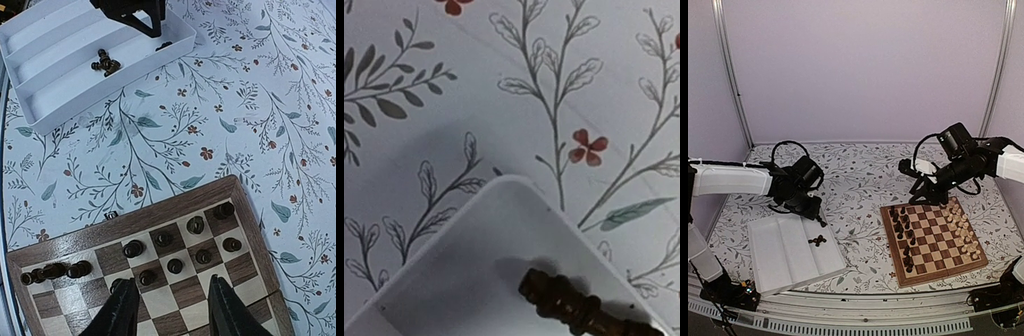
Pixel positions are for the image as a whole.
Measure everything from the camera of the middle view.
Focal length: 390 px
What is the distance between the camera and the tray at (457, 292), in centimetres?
The z-distance from the camera to the tray at (457, 292) is 13.7 cm.
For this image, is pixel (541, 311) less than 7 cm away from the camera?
no
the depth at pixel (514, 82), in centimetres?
The distance from the camera to pixel (514, 82) comes out to 13.9 cm.
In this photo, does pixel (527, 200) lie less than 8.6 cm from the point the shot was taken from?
no
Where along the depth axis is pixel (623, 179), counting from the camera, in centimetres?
In this image, the depth of pixel (623, 179) is roughly 13.6 cm.
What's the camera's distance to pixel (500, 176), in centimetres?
The photo places pixel (500, 176) at a depth of 13.9 cm.
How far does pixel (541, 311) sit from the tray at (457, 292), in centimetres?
Going straight from the tray at (457, 292) to pixel (541, 311) covers 3.3 cm.
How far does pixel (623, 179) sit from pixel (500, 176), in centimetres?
The 3D distance between pixel (500, 176) and pixel (623, 179) comes to 4.5 cm.
